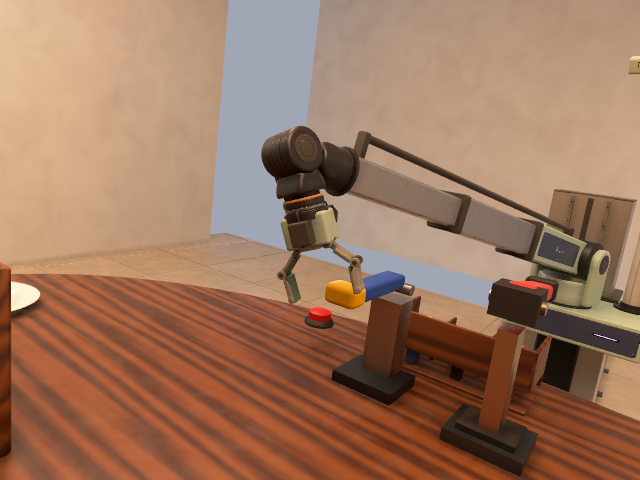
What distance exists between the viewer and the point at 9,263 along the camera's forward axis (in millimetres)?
3847

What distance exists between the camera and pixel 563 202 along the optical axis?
1503 mm

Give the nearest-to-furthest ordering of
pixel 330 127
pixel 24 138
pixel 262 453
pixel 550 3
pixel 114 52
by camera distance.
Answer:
pixel 262 453 < pixel 24 138 < pixel 114 52 < pixel 550 3 < pixel 330 127

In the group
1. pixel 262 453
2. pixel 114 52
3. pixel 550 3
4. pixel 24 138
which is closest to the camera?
pixel 262 453

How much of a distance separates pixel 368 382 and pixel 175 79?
4.526 m

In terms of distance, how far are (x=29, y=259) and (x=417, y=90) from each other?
175.73 inches

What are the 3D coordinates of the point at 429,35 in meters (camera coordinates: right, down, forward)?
(1.287, -2.403, 5.585)

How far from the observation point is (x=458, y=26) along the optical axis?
5383 mm

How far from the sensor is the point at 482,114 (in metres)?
5.315

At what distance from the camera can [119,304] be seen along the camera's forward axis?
1.203 metres

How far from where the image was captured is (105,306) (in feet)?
3.869

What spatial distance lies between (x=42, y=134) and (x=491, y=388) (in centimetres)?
412.6

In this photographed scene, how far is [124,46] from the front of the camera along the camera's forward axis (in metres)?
4.242

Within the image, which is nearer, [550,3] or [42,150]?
[42,150]

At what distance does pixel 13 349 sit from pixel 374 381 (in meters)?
0.697

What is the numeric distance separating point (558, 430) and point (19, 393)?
934 mm

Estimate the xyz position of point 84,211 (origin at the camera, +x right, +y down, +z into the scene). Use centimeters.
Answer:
(-211.2, -25.6, 426.3)

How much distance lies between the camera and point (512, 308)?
2.400 ft

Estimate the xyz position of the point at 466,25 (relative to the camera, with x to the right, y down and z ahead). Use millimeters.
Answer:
(1643, -2406, 5331)

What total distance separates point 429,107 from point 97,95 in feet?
11.797

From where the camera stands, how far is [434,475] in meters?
0.700

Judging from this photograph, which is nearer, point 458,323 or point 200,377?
point 200,377
